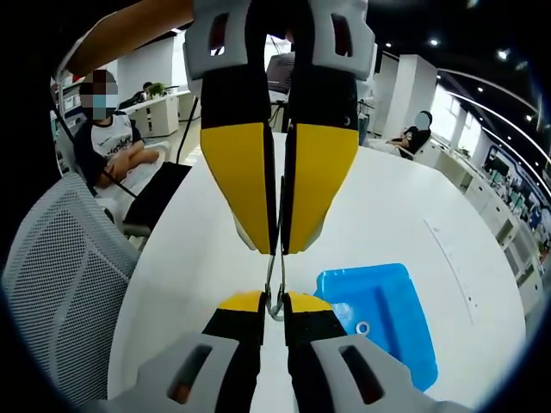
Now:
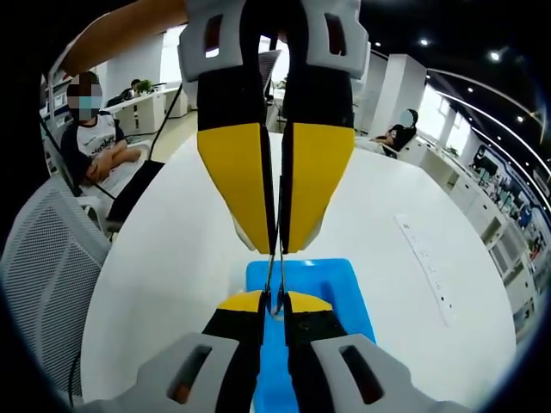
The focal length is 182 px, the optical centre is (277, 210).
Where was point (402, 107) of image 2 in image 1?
[415, 108]
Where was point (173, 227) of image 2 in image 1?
[215, 234]
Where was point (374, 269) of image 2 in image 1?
[415, 272]
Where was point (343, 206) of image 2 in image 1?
[381, 211]
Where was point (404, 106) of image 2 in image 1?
[416, 107]
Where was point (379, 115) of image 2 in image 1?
[392, 117]
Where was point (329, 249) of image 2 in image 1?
[376, 254]
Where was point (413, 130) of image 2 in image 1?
[428, 132]
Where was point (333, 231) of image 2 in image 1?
[377, 236]
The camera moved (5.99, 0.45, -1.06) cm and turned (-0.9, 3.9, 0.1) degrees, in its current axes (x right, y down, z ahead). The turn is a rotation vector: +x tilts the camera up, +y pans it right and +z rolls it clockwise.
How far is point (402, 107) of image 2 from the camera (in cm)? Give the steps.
Match in image 1: (415, 108)
Lens distortion: too large to triangulate
Estimated depth ≈ 285.7 cm
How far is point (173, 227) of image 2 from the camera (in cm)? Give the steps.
Match in image 1: (215, 234)
Lens distortion: too large to triangulate
Estimated depth ≈ 26.2 cm
